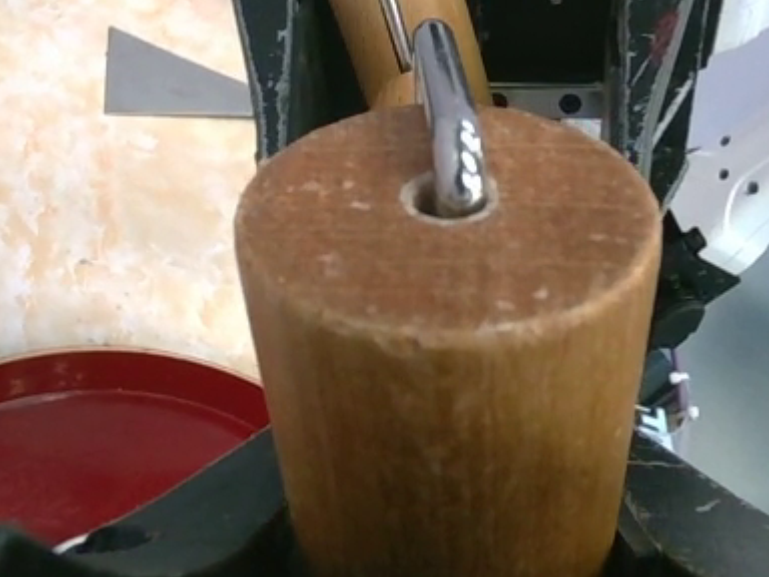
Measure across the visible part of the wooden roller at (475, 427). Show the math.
Real size ≈ 2.8 cm
Opposite edges: (273, 427), (629, 427)
Size in pixels = 629 - 273 = 356 px
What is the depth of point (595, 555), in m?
0.066
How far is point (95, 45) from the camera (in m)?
0.567
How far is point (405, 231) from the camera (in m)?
0.061
